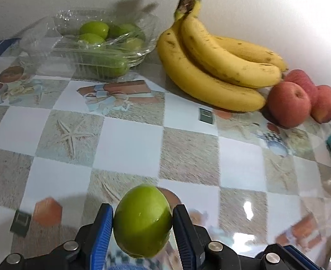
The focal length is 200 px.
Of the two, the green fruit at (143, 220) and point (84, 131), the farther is point (84, 131).
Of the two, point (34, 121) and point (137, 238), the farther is point (34, 121).
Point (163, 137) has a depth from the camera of 21.9 cm.
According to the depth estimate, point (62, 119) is 20.3 cm from the camera.
